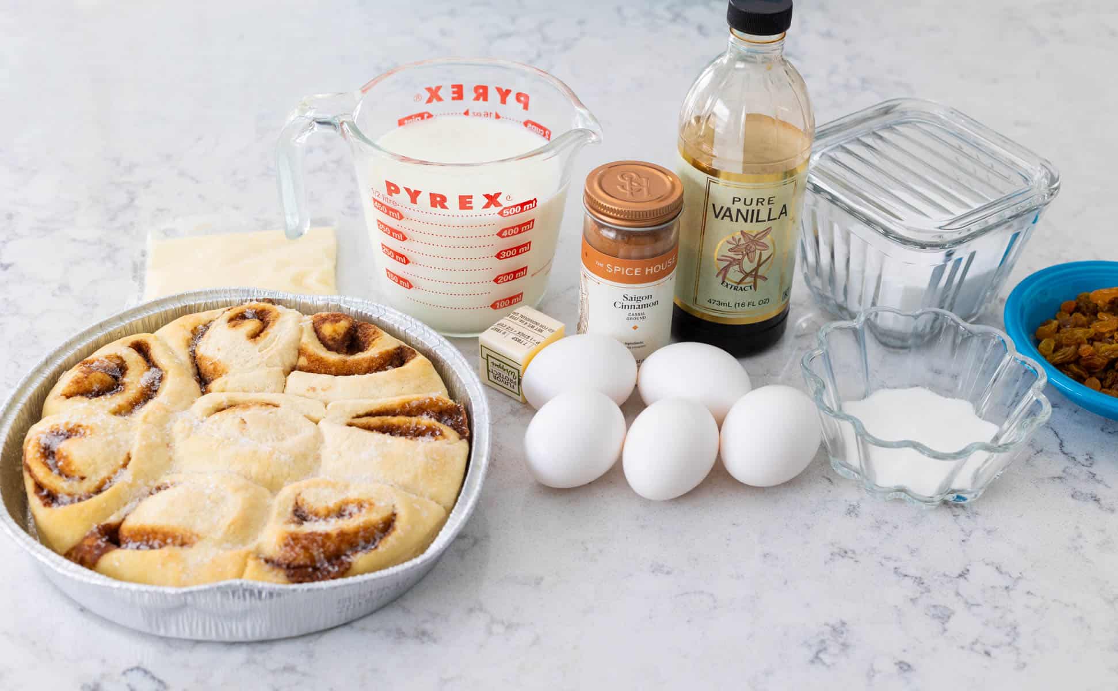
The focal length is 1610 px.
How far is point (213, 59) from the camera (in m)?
1.109
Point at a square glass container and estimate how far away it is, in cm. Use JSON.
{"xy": [917, 211], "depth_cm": 81.8}
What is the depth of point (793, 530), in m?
0.756
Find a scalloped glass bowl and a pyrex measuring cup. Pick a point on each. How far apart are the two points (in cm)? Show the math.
Scalloped glass bowl: pixel (934, 370), depth ≈ 81.7 cm
Pyrex measuring cup: pixel (451, 206), depth ≈ 79.7 cm
Difference in the image plane ≈ 25.6 cm
Depth difference = 81.7 - 79.7 = 2.0 cm
Distance = √(difference in the image plane² + depth difference²) = √(25.6² + 2.0²) = 25.7 cm
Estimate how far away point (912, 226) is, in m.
0.794
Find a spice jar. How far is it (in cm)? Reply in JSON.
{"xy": [629, 253], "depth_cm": 76.8}
